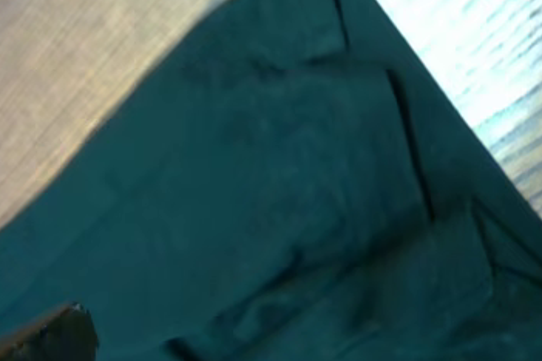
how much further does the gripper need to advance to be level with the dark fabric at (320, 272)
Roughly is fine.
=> Around 0.12m
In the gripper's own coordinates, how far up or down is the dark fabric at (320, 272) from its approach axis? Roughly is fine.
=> 0.08m down
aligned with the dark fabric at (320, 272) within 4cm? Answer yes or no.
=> No
